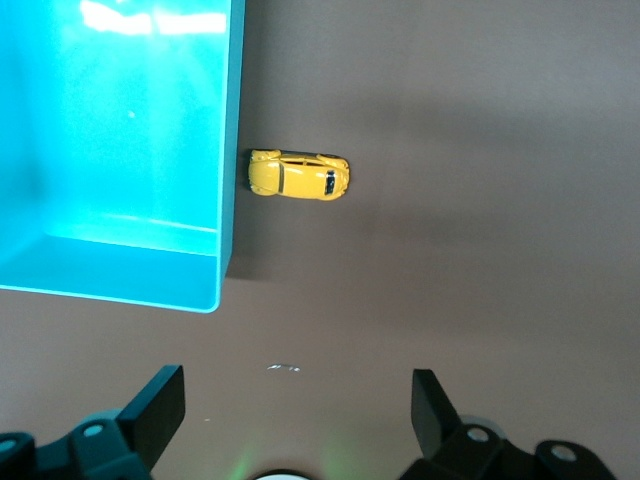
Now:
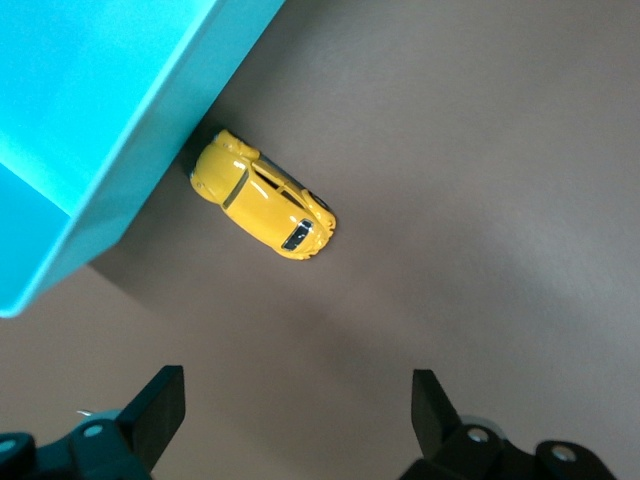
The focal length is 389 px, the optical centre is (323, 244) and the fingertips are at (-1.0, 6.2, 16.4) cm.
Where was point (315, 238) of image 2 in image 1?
[340, 178]
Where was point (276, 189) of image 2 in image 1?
[302, 164]
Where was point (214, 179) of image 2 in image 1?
[265, 181]
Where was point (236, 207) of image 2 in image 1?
[287, 188]
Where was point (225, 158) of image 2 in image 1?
[264, 165]
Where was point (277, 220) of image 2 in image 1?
[313, 180]
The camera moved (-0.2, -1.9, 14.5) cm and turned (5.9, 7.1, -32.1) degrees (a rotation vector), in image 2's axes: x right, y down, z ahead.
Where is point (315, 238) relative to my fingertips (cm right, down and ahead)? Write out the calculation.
Match in image 1: (340, 178)
Lens distortion: small
With the camera's turn undone = (340, 178) rotated by (-5.9, -7.1, 32.1) degrees = (315, 222)
Disparity in y = 222 − 238 = -16 px
Pixels from centre = 222 − 244 = -22 px
Depth = (focal length × move down − pixels from centre × move ahead) ÷ disparity = (389 × (-1.9) − (-22) × 14.5) ÷ (-16) = (-739.1 − (-319)) ÷ (-16) = -420.1 ÷ (-16) = 26.3 cm
Right of the camera = (x − centre x) × depth ÷ focal length = (315 − 323) × 26.3 ÷ 389 = -0.5 cm
Down from the camera = (y − centre y) × depth ÷ focal length = (238 − 244) × 26.3 ÷ 389 = -0.4 cm
Offset = (right, down, depth) − fingertips = (-0.5, -0.4, 26.3) − (-1.0, 6.2, 16.4) = (0.5, -6.6, 9.9) cm
Between the fingers? no
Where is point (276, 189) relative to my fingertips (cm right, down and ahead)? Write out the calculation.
Match in image 1: (302, 164)
Lens distortion: small
With the camera's turn undone = (302, 164) rotated by (-5.9, -7.1, 32.1) degrees = (291, 191)
Disparity in x = 291 − 276 = 15 px
Pixels from centre = 291 − 323 = -32 px
Depth = (focal length × move right − pixels from centre × move ahead) ÷ disparity = (389 × (-0.2) − (-32) × 14.5) ÷ 15 = (-77.8 − (-464)) ÷ 15 = 386.2 ÷ 15 = 25.7 cm
Right of the camera = (x − centre x) × depth ÷ focal length = (276 − 323) × 25.7 ÷ 389 = -3.1 cm
Down from the camera = (y − centre y) × depth ÷ focal length = (189 − 244) × 25.7 ÷ 389 = -3.6 cm
Offset = (right, down, depth) − fingertips = (-3.1, -3.6, 25.7) − (-1.0, 6.2, 16.4) = (-2.1, -9.8, 9.3) cm
Between the fingers? no
